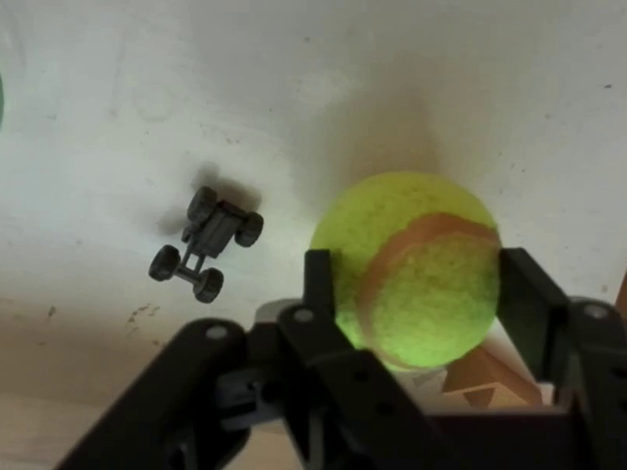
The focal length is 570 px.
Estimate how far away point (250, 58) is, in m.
0.18
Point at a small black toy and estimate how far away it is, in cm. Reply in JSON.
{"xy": [220, 222], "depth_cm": 19.4}
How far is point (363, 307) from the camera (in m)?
0.15
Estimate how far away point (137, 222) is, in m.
0.20
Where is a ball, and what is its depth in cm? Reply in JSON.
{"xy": [406, 230], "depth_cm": 15.5}
